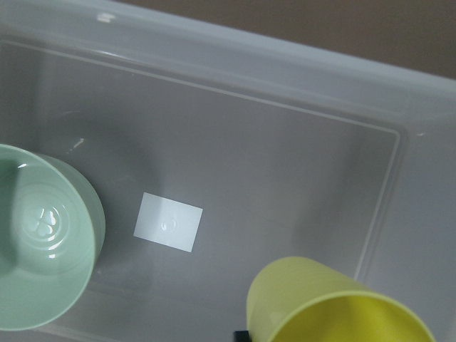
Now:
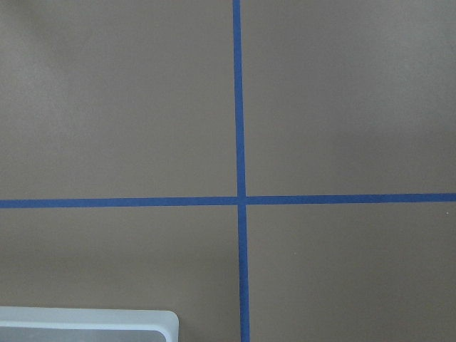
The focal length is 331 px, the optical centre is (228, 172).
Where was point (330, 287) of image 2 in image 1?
out of view
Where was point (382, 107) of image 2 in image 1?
out of view
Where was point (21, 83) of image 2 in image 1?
out of view
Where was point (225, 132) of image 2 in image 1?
out of view
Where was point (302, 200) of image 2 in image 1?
out of view
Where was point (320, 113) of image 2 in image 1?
out of view
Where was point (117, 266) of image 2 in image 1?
[328, 34]
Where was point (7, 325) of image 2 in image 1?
[231, 38]
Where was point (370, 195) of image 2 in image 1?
out of view
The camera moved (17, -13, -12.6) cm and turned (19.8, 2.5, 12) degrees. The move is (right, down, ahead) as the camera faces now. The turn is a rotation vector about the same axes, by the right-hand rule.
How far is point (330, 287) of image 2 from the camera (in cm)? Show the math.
Same point in image 1: out of view, so can't triangulate
Depth ≈ 36.9 cm
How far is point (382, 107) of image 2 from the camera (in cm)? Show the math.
Same point in image 1: out of view, so can't triangulate
Depth ≈ 40.9 cm
